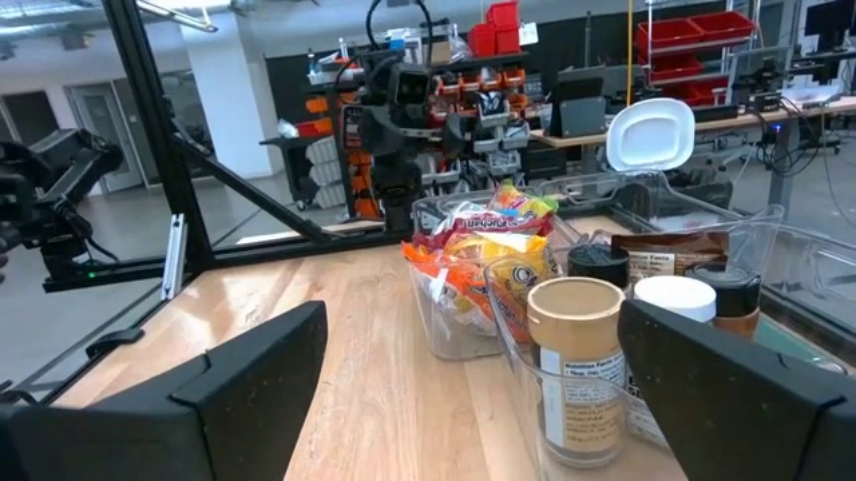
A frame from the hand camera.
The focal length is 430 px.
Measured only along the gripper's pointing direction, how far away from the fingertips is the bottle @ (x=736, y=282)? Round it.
6 in
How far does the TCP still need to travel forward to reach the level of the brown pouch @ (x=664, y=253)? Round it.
8 in
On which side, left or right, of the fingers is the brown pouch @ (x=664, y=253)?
right
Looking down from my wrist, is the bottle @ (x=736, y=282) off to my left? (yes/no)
no
